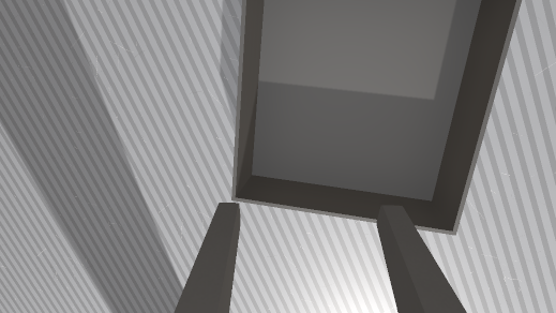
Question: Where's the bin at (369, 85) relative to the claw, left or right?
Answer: Right.

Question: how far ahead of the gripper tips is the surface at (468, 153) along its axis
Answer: 10 cm.

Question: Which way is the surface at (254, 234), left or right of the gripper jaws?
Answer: Left.

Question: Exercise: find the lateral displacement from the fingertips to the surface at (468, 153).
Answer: 12 cm right.

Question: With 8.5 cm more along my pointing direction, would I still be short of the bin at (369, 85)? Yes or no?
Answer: Yes.

